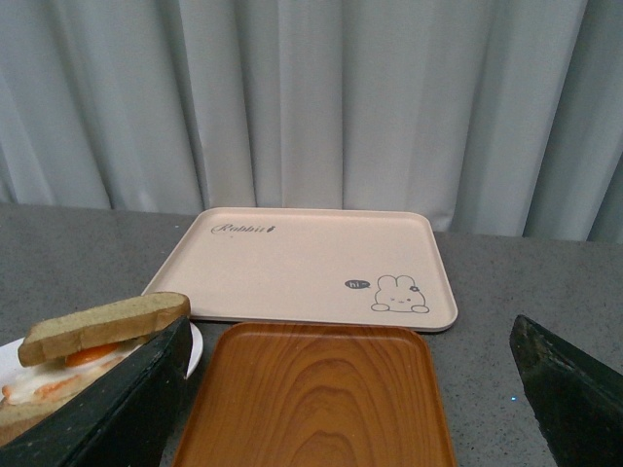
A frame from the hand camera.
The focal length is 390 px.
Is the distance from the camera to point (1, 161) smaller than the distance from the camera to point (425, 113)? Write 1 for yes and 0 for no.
0
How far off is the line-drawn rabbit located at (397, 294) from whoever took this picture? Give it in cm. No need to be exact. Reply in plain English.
The image puts the line-drawn rabbit located at (397, 294) at a depth of 49 cm.
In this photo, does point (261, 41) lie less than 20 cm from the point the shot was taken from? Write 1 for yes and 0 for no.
0
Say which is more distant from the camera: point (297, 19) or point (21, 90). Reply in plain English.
Measured from the camera, the farther of point (297, 19) and point (21, 90) is point (21, 90).
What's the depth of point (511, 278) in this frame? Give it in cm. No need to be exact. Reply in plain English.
In camera coordinates, point (511, 278) has a depth of 51 cm.
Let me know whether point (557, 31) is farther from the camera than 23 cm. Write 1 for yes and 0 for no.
1
